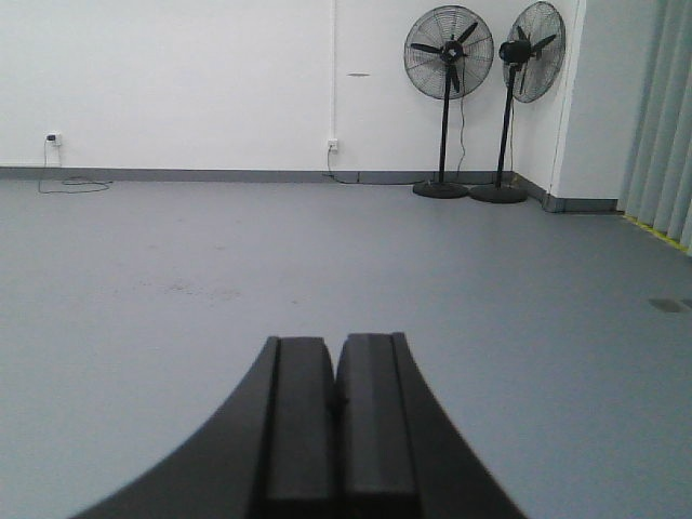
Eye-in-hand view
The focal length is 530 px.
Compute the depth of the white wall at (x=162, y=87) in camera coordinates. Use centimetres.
About 382.0 centimetres
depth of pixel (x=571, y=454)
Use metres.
About 1.410 metres
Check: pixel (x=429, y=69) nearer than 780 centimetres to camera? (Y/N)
Y
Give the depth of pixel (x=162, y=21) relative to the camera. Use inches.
About 144.6 inches
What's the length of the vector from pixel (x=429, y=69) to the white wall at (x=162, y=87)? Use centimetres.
About 189.1 centimetres
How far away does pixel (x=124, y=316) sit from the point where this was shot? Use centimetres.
About 206.3 centimetres
